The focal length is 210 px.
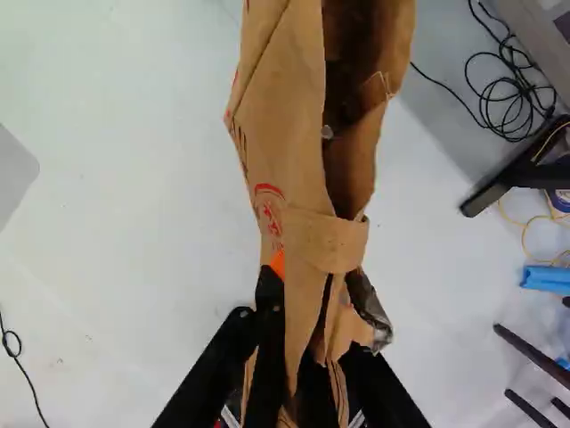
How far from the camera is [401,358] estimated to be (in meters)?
1.032

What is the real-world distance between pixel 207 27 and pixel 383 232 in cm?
107.7

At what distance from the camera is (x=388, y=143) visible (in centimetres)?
87.0

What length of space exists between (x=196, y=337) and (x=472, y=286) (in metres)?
1.321

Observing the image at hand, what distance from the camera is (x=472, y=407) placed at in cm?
107.8

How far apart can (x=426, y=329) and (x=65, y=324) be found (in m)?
1.756

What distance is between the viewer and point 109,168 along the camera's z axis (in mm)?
892

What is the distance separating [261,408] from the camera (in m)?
0.082

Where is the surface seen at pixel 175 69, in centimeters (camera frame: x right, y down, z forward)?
(-45.6, -60.2, 82.6)

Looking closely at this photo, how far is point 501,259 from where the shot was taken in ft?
3.114

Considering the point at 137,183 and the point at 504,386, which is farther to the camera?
the point at 504,386

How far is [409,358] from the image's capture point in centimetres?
103.3

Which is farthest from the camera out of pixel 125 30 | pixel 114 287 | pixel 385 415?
pixel 114 287

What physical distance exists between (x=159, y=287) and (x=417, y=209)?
3.957 feet

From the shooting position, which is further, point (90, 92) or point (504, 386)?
point (504, 386)

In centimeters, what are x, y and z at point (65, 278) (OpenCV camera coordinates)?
(-106.5, 26.5, 97.1)

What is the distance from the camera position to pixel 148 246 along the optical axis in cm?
94.7

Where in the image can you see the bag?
(290, 169)
